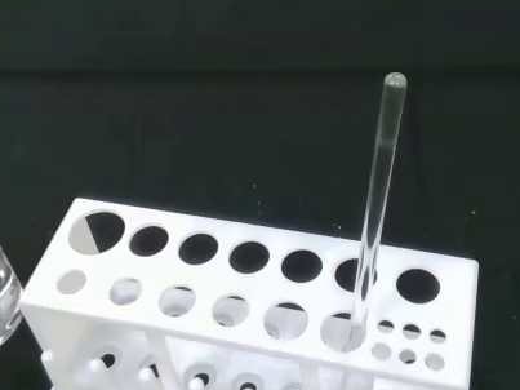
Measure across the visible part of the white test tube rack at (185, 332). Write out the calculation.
Actual span ≈ 22.8 cm
Opposite edges: (22, 300), (475, 300)
Apparent span = 475 - 22 = 453 px
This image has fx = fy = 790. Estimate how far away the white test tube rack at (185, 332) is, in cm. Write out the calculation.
Depth = focal length * actual span / apparent span = 790 * 22.8 / 453 = 39.8 cm
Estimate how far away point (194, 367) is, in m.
0.46
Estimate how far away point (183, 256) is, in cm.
43.4
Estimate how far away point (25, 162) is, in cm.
60.0
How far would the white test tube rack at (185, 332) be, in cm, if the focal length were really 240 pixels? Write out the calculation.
Depth = focal length * actual span / apparent span = 240 * 22.8 / 453 = 12.1 cm
